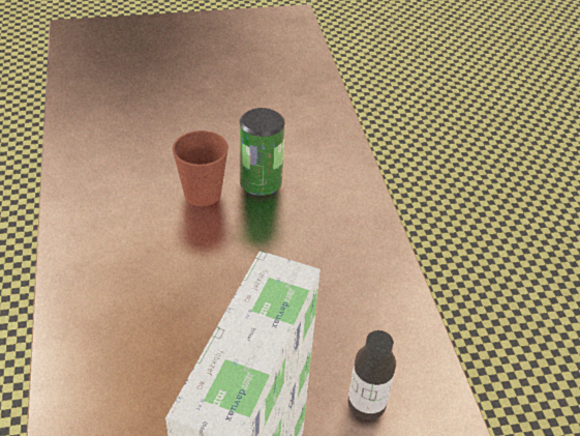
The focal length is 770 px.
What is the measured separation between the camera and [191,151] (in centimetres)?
114.6

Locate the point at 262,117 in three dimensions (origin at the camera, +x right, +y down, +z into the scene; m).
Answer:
(-0.040, -0.145, 1.108)

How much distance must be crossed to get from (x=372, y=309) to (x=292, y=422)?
0.899 feet

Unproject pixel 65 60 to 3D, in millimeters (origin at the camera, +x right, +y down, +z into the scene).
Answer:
(-411, -288, 1407)

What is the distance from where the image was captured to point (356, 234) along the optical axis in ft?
3.67

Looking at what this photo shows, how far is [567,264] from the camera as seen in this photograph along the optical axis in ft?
7.47

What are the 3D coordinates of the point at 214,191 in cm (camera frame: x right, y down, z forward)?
(-11.1, -4.0, 113.0)

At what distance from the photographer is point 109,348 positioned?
0.96 metres

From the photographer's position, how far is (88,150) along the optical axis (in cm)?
122.8

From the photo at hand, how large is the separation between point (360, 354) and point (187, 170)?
39.2 centimetres

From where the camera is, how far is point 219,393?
59.2 cm

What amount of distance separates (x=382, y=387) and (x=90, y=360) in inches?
14.11

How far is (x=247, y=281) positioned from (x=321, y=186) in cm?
53.2

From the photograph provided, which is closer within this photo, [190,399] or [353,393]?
[190,399]

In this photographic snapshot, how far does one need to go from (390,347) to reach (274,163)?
15.51 inches

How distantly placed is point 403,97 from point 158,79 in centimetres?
162.4

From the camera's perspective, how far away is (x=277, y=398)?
0.67 meters

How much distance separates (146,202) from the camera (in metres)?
1.15

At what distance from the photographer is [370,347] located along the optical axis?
826 mm
